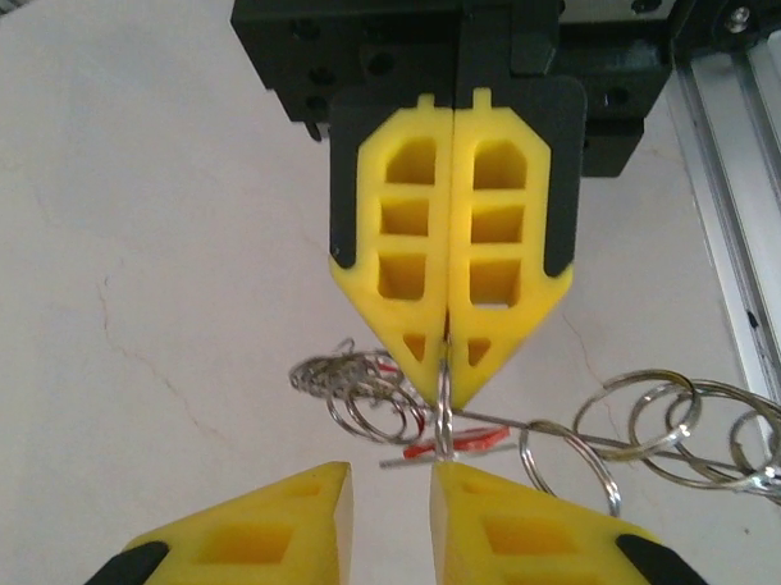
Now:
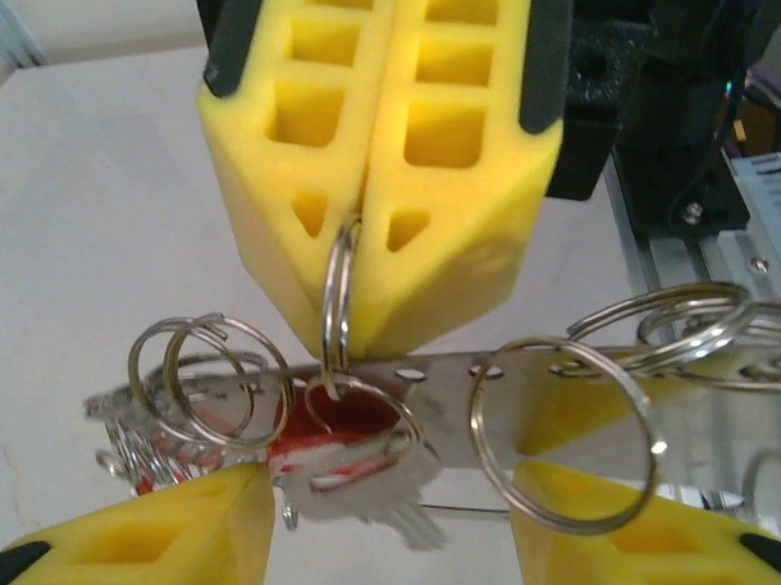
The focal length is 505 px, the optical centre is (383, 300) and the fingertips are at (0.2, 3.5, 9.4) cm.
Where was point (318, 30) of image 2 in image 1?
[398, 203]
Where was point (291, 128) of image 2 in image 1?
[394, 275]
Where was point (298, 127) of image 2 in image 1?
[399, 274]
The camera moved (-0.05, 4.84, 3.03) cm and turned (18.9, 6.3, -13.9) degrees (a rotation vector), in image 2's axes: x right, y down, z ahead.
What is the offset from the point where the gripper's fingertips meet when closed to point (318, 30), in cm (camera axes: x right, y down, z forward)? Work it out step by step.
Same point in image 1: (398, 203)
Lens distortion: small
Without the rotation = (398, 203) rotated by (-18.9, -6.3, 13.9) degrees = (345, 369)
Disparity in y = 369 - 30 = 339 px
Pixels from centre = 369 - 300 = 69 px
Depth = (focal length · move down - pixels from centre · move ahead) / disparity = (505 · 4.84 - 69 · 3.03) / 339 = (2444.2 - 209.07) / 339 = 2235.13 / 339 = 6.6 cm
Right of the camera = (x - centre x) · depth / focal length = (318 - 383) · 6.6 / 505 = -0.8 cm
Down from the camera = (y - centre y) · depth / focal length = (30 - 300) · 6.6 / 505 = -3.5 cm
Offset = (right, down, depth) - fingertips = (-0.8, -3.5, 6.6) - (0.2, 3.5, 9.4) = (-1.0, -7.0, -2.8) cm
Between the fingers? no
